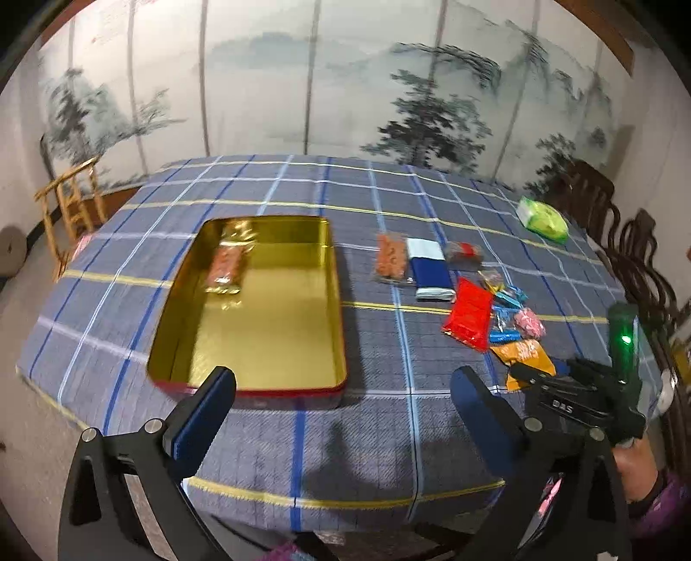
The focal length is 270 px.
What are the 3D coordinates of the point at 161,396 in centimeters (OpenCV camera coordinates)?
(-18.2, 10.3, 20.5)

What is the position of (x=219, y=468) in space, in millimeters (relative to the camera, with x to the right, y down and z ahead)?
(-107, 150, 174)

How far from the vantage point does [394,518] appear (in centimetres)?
16.2

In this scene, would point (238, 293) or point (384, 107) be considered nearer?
point (238, 293)

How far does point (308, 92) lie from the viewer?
0.878 m

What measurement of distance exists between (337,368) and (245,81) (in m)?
1.209

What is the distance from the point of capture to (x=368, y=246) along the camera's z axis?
392mm

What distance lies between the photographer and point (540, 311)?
13.32 inches

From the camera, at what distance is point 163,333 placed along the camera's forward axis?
0.212 metres

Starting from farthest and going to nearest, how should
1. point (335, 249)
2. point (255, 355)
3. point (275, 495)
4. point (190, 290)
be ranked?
point (335, 249) → point (190, 290) → point (255, 355) → point (275, 495)

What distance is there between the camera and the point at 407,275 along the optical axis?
342mm

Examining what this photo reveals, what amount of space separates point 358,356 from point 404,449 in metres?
0.105

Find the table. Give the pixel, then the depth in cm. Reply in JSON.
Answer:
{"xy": [302, 458], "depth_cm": 19.3}

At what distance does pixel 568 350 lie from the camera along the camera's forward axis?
0.291 m

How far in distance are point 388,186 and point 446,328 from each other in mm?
381

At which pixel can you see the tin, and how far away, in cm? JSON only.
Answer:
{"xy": [268, 311], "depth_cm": 29.3}

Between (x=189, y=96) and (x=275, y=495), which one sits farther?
(x=189, y=96)

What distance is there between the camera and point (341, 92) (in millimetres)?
879

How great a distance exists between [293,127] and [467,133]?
0.803 meters
